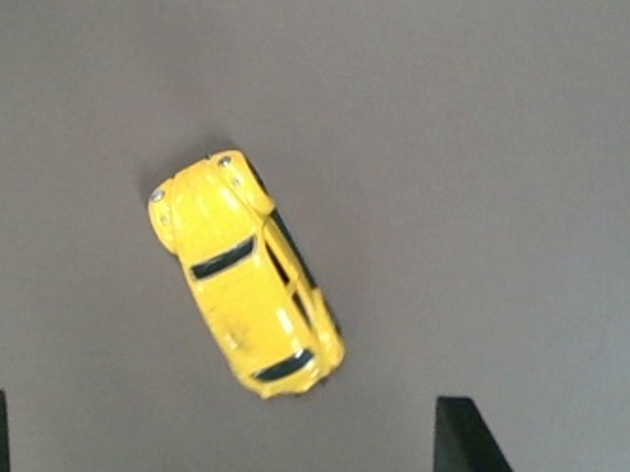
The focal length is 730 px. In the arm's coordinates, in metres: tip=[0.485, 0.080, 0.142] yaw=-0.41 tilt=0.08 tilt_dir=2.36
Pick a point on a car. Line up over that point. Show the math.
Car: at (249, 299)
Going straight down, the gripper lands at: (265, 279)
Gap right in the image: about -0.007 m
Gap up in the image: about -0.007 m
Image right, in the arm's axes = (cos(yaw), sin(yaw)) = (cos(-0.41), sin(-0.41)) = (0.917, -0.399)
Image up, in the arm's axes = (-sin(yaw), cos(yaw)) = (0.399, 0.917)
Move = gap right * image right + gap up * image up = -0.007 * (0.917, -0.399) + (-0.007) * (0.399, 0.917) = (-0.009, -0.004) m
Goal = tip + move = (0.485, 0.080) + (-0.009, -0.004) = (0.476, 0.076) m
Distance to move = sqrt((-0.009)^2 + (-0.004)^2) = 0.010 m
Lined up before moving (within 0.02 m)? 0.010 < 0.02, so yes
